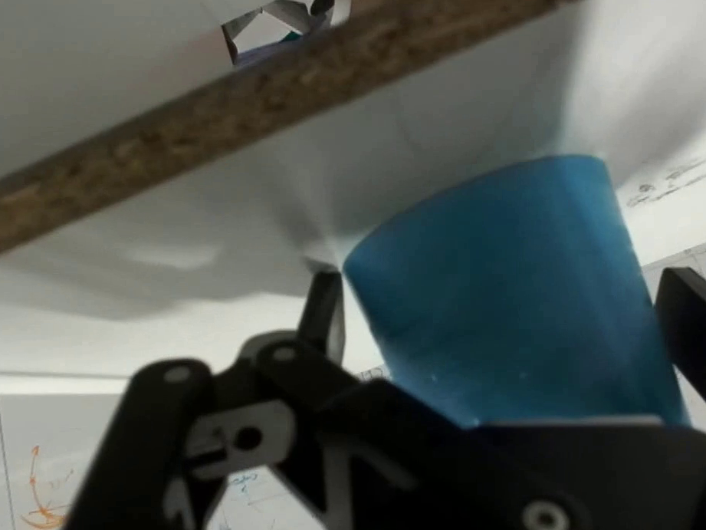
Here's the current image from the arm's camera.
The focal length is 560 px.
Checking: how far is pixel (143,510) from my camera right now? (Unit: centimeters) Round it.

8

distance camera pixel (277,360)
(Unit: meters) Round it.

0.11

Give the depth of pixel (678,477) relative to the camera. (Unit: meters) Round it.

0.08

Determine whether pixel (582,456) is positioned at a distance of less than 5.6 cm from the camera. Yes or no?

no

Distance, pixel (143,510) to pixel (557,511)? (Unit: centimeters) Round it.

5

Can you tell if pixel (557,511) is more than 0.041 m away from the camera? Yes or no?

yes

